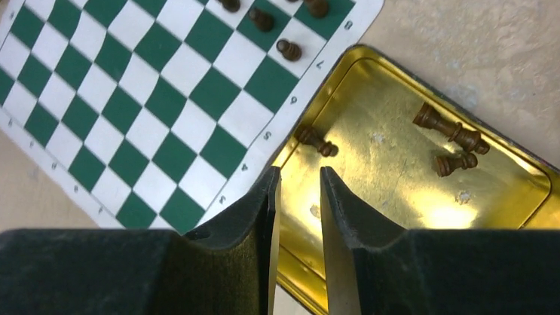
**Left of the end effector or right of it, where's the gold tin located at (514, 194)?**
right

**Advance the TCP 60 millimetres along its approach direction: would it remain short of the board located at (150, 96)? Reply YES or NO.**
YES

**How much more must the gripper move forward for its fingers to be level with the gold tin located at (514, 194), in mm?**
34 millimetres

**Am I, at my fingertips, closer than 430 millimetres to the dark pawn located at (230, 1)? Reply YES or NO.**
YES

